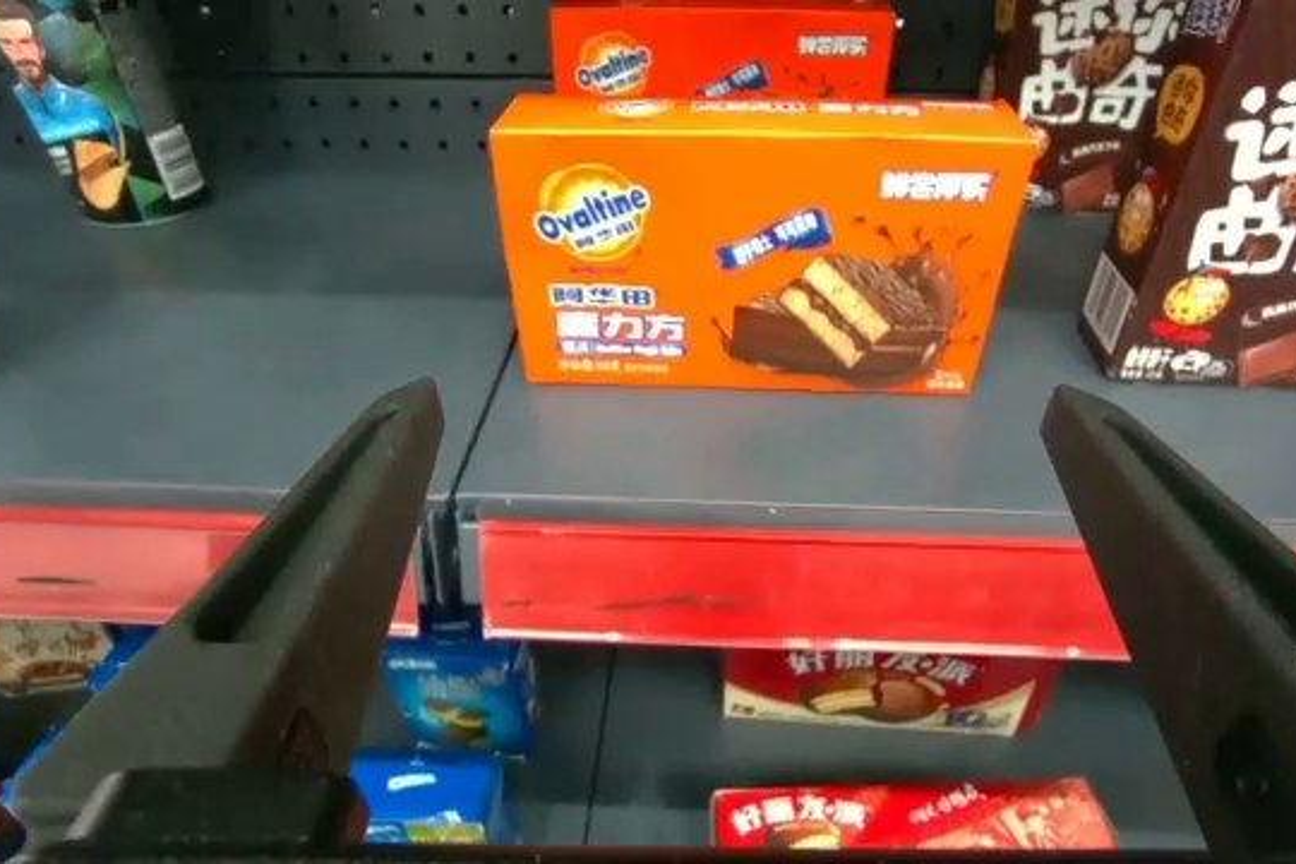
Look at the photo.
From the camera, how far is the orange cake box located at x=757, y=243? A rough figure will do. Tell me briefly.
Maybe 26 cm.
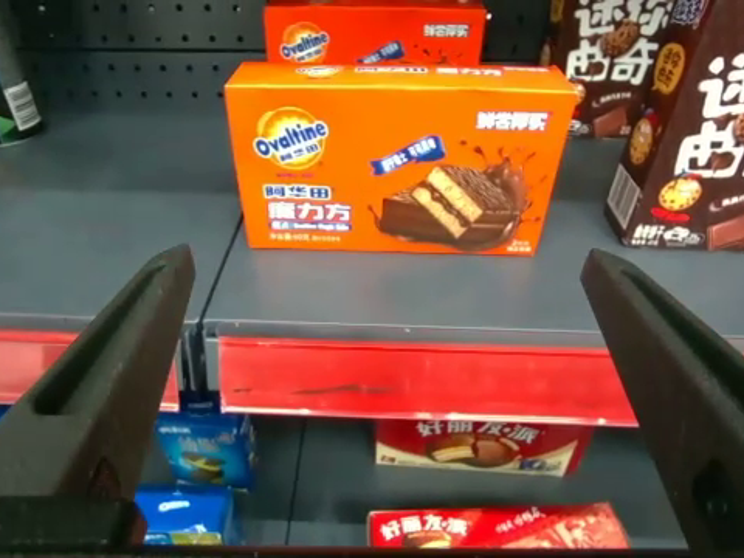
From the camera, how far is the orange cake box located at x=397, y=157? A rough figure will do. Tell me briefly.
Maybe 26 cm.
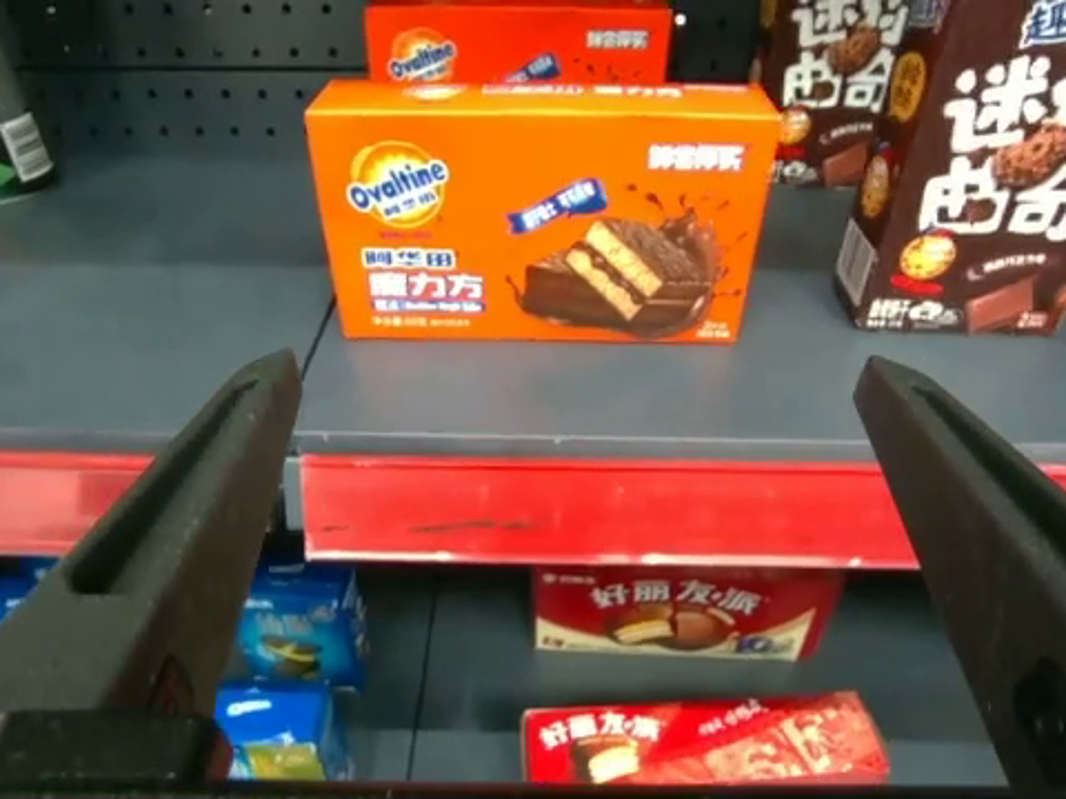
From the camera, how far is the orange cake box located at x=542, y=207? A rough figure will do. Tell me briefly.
Maybe 27 cm.
